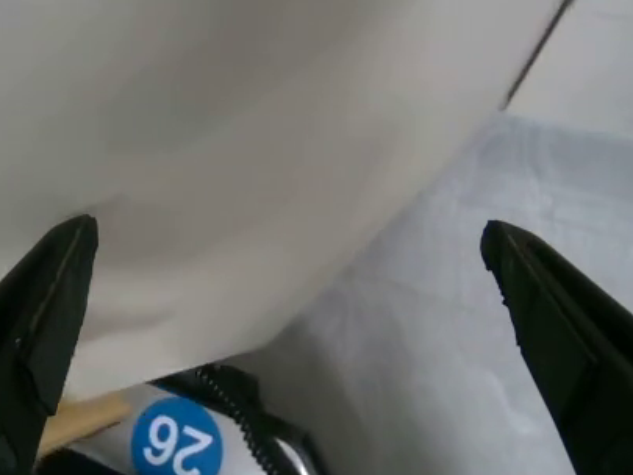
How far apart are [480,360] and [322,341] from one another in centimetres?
20.8

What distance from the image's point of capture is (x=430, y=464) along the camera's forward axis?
681 mm

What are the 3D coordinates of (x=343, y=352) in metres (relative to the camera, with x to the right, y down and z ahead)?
(0.034, 0.160, 0.724)

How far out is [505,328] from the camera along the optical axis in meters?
0.703

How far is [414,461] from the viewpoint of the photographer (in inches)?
26.98

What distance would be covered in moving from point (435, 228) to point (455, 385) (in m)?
0.212

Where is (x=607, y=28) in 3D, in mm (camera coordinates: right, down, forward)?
(236, -171, 452)

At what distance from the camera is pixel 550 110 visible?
61.2cm

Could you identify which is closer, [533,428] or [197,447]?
[197,447]

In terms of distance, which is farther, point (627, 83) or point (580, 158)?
point (580, 158)

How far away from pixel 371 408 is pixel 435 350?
4.58 inches

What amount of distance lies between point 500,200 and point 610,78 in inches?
9.26

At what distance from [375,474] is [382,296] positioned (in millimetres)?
238

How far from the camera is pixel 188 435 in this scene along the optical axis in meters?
0.485

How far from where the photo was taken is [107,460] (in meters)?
0.497

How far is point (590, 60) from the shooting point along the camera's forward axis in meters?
0.502

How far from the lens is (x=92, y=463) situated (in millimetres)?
499

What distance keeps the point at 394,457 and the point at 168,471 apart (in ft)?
1.075

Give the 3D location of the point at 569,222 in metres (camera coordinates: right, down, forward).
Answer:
(0.329, -0.020, 0.716)

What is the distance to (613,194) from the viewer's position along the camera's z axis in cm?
71.5

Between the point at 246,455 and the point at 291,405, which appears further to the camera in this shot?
the point at 291,405
